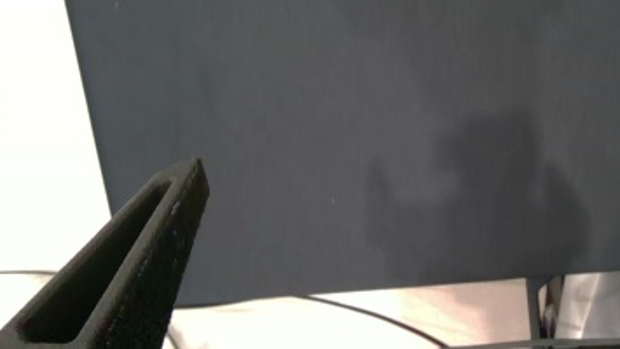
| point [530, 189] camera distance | 33.0 centimeters |
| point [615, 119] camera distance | 31.0 centimeters |
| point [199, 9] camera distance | 37.8 centimeters |
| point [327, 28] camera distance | 35.5 centimeters |
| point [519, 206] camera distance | 33.3 centimeters |
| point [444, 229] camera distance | 34.9 centimeters |
